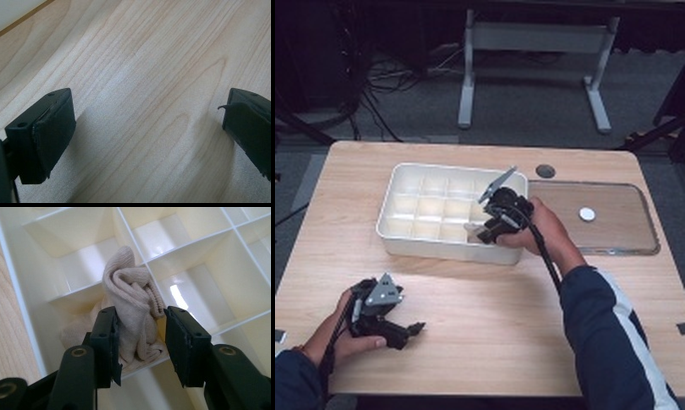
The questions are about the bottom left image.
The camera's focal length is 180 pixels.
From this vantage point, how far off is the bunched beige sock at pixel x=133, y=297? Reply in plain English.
The camera's distance to the bunched beige sock at pixel x=133, y=297 comes out to 8.0 cm.

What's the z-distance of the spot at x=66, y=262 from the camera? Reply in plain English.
Looking through the camera, the spot at x=66, y=262 is about 16.4 cm away.

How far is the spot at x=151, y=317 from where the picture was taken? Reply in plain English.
From where the picture was taken, the spot at x=151, y=317 is about 9.3 cm away.

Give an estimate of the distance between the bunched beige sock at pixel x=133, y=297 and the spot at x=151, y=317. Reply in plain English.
The actual distance between the bunched beige sock at pixel x=133, y=297 and the spot at x=151, y=317 is close to 1.8 cm.

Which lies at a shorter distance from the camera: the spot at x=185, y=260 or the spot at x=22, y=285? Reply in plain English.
Of the spot at x=185, y=260 and the spot at x=22, y=285, the camera is closer to the spot at x=22, y=285.

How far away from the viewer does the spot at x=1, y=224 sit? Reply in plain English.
The distance between the lens and the spot at x=1, y=224 is 8.6 cm.

